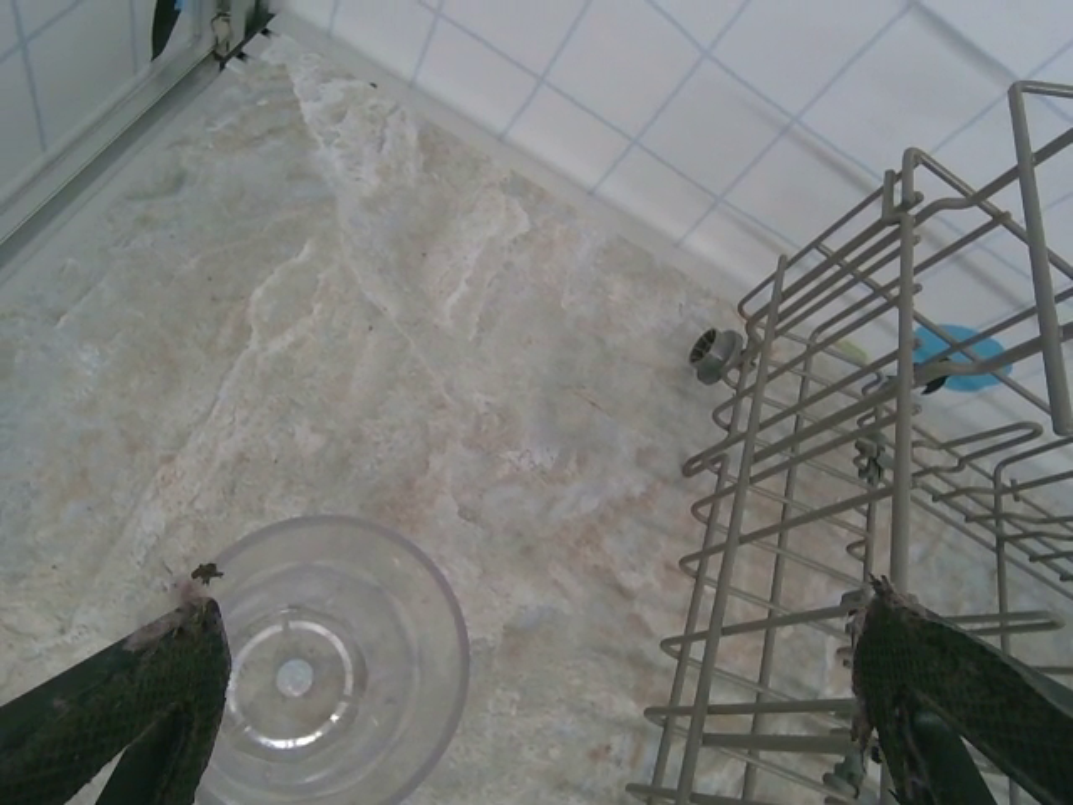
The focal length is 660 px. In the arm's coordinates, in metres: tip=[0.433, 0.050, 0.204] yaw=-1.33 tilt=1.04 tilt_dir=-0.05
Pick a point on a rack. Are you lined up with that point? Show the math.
Rack: pixel (773, 566)
Going straight down, the gripper lands at: (322, 710)
Offset right in the picture ≈ 0.241 m
Offset up in the picture ≈ 0.081 m
Picture right, in the arm's axes = (cos(yaw), sin(yaw)) = (cos(-1.33), sin(-1.33)) = (0.238, -0.971)
Picture up, in the arm's axes = (-sin(yaw), cos(yaw)) = (0.971, 0.238)
Move = offset right × picture right + offset up × picture up = 0.241 × (0.238, -0.971) + 0.081 × (0.971, 0.238) = (0.136, -0.215) m
New position = tip + move = (0.433, 0.050) + (0.136, -0.215) = (0.569, -0.165) m
Length of the move = √(0.136² + (-0.215)²) = 0.254 m
Lined up (within 0.02 m)? 0.254 ≥ 0.02, so no
